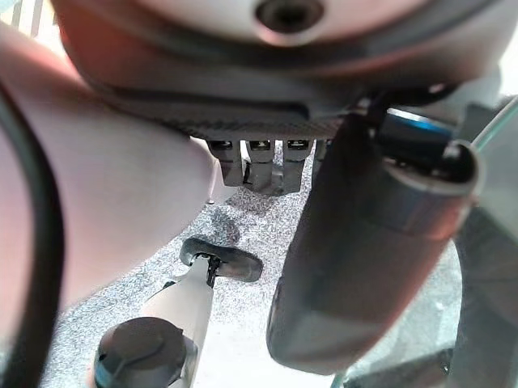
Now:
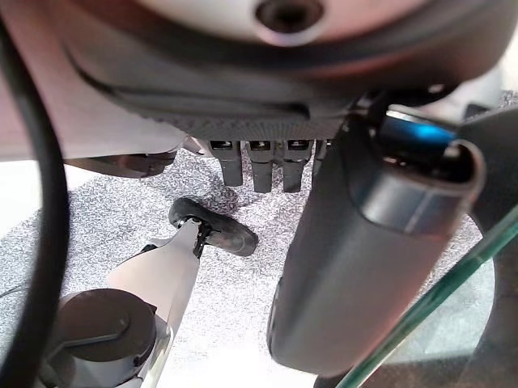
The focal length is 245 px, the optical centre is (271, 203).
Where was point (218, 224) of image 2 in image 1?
[224, 256]
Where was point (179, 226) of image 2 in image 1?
[190, 264]
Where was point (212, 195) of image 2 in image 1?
[215, 231]
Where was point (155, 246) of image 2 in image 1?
[174, 282]
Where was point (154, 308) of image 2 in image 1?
[181, 330]
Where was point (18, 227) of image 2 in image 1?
hidden
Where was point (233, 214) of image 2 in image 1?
[236, 245]
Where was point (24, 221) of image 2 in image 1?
hidden
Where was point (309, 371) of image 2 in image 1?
on the gripper
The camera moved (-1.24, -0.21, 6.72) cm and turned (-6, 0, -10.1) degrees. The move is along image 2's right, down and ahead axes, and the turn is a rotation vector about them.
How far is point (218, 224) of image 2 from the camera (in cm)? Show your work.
Match in image 1: (224, 256)
Lens distortion: small
Corrected for the turn = (224, 256) rotated by (6, 0, 10.1) degrees = (219, 221)
Shift in y = 221 - 224 = -3 px, too small to triangulate
Depth ≈ 52.1 cm
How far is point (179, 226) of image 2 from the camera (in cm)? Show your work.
Match in image 1: (190, 264)
Lens distortion: small
Corrected for the turn = (190, 264) rotated by (6, 0, 10.1) degrees = (184, 223)
Shift in x = 184 - 179 = 5 px, too small to triangulate
Depth ≈ 51.4 cm
